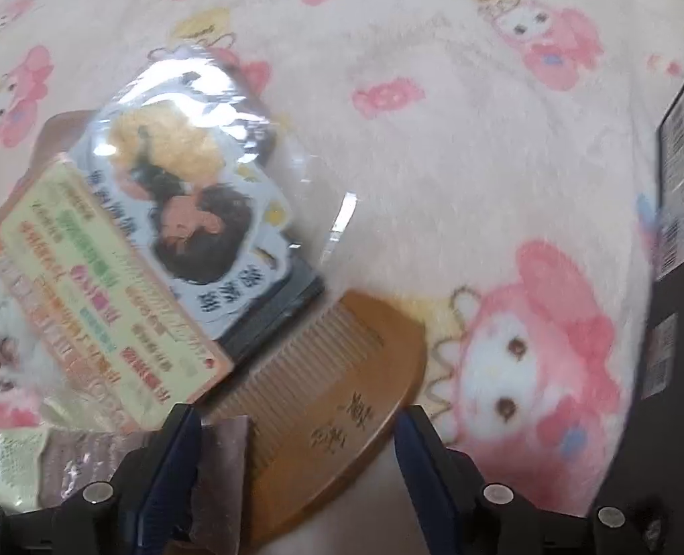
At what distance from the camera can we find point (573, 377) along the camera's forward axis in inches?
4.69

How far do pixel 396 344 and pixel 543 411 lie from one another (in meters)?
0.054

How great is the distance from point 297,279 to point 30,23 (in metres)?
0.365

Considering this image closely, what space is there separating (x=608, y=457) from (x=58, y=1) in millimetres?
480

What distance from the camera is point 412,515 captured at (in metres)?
0.110

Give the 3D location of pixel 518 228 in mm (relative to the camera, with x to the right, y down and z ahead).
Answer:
(65, -19, 142)

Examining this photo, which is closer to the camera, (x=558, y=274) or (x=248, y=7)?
(x=558, y=274)

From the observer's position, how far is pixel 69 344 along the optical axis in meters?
0.126

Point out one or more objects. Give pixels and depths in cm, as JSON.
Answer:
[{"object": "packaged card", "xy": [148, 250], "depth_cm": 13.1}, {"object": "wooden comb", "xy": [336, 383], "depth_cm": 12.8}]

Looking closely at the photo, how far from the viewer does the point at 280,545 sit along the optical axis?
10.8 cm

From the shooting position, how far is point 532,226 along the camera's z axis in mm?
141

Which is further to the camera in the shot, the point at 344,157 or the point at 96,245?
the point at 344,157

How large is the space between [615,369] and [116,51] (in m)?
0.303

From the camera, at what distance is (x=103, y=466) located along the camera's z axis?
10.8cm

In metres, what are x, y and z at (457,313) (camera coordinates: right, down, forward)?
(0.039, 0.011, 0.133)

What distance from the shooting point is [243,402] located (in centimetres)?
12.6

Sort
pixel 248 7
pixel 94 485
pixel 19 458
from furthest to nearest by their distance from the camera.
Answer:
pixel 248 7
pixel 19 458
pixel 94 485

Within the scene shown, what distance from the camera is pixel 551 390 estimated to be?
119 mm
